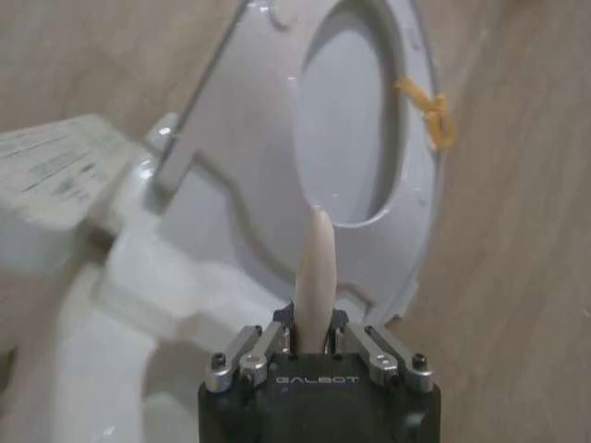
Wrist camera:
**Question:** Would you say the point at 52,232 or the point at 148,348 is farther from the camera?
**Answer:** The point at 148,348

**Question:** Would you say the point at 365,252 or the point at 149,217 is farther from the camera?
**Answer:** The point at 365,252

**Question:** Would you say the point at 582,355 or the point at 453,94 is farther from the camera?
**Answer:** The point at 453,94

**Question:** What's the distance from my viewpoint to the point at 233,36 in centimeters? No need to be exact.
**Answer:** 32 cm

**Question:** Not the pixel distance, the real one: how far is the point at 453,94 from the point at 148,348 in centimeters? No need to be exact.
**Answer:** 106 cm

